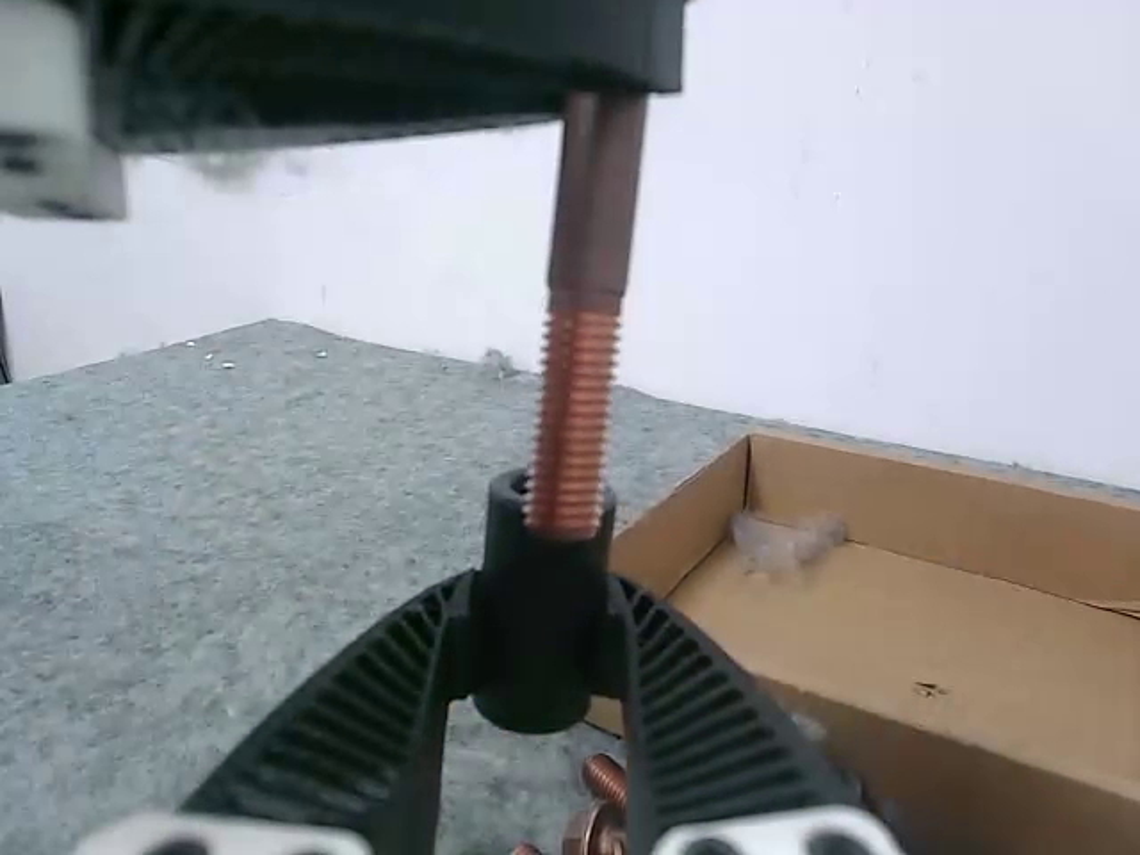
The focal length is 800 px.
| closer to camera (the copper bolt located at (602, 129) vs the cardboard box) | the copper bolt |
| the copper bolt located at (602, 129) tip-to-tip length | 5.7cm |
